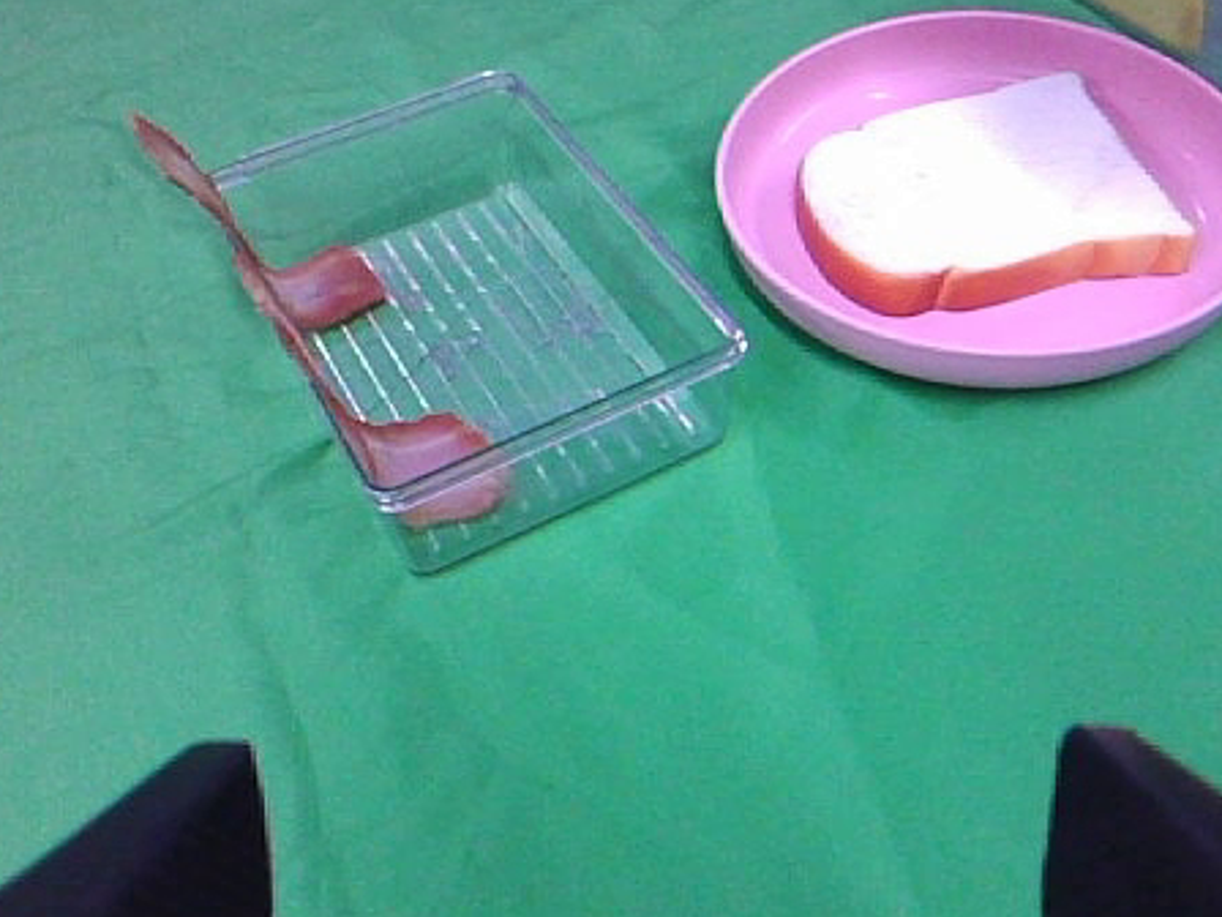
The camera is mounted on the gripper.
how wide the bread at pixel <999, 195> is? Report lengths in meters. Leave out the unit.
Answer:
0.13
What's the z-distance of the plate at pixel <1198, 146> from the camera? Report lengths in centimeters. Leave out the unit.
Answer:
54
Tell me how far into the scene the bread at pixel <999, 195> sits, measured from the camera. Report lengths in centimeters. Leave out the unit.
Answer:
51
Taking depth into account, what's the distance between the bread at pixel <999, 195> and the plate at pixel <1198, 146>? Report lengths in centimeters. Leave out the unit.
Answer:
9
